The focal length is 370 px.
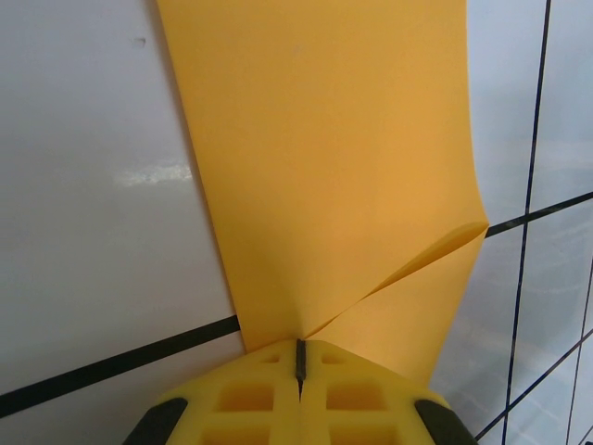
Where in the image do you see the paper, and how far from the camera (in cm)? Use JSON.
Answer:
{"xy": [324, 158], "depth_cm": 9.0}

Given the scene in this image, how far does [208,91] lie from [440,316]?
112 mm

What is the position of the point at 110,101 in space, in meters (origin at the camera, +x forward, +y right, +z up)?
(0.062, -0.031, 0.021)

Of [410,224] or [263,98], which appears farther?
[410,224]

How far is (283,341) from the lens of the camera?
0.089m

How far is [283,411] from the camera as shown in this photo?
0.060 meters

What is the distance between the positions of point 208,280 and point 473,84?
0.107 meters

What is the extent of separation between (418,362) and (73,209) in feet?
0.390

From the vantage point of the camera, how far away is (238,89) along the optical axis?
0.245 feet

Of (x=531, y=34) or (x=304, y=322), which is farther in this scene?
(x=531, y=34)

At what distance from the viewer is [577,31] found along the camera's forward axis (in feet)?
0.528

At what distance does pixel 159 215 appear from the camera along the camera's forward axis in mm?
70

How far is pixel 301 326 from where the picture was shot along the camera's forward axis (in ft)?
0.313

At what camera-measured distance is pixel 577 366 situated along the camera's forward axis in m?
0.245

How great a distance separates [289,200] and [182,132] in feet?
0.095

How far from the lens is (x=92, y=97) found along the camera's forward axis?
6.0cm

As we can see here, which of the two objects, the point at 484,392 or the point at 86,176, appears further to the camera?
the point at 484,392

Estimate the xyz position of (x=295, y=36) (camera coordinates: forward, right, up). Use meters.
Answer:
(0.080, 0.000, 0.041)
